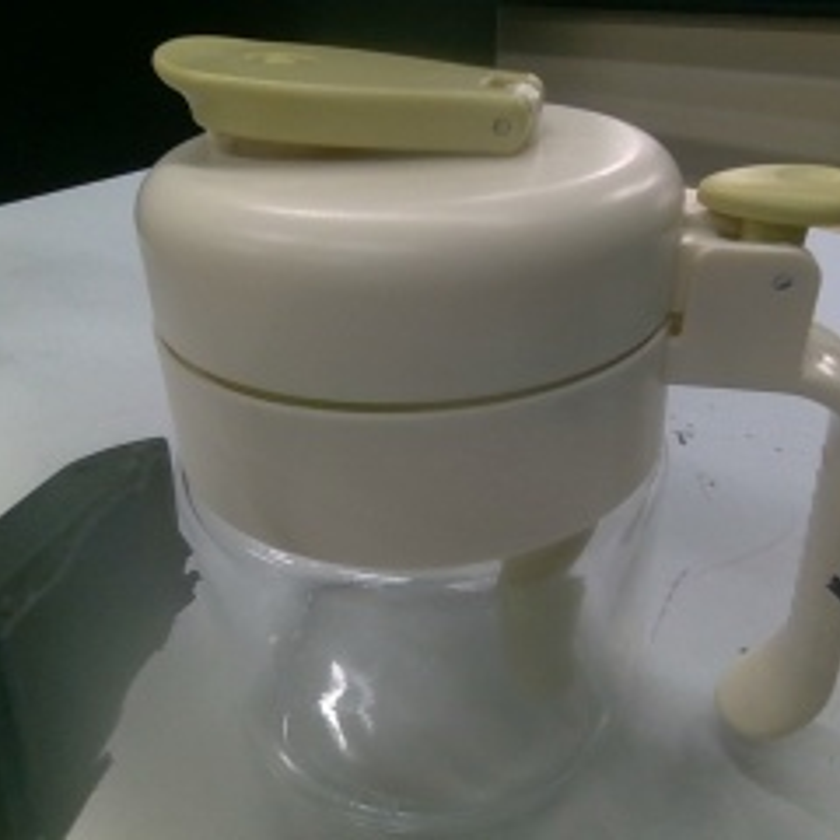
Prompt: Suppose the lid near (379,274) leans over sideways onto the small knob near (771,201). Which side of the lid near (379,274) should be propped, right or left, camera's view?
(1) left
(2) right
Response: (2)

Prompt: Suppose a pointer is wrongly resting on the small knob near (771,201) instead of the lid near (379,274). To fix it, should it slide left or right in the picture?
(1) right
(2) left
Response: (2)

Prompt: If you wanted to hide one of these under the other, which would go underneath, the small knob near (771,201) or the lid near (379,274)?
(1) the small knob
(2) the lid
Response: (1)

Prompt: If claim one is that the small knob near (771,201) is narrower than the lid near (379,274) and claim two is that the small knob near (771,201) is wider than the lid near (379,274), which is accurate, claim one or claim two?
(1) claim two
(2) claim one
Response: (2)

